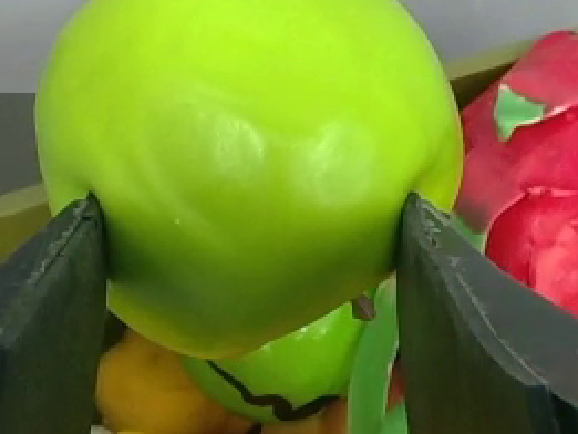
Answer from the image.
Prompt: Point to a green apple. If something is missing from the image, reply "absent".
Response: [244, 133]

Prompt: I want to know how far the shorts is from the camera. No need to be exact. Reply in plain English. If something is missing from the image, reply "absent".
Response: absent

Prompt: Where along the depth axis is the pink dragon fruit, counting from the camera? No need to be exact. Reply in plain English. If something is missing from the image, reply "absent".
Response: In this image, the depth of the pink dragon fruit is roughly 268 mm.

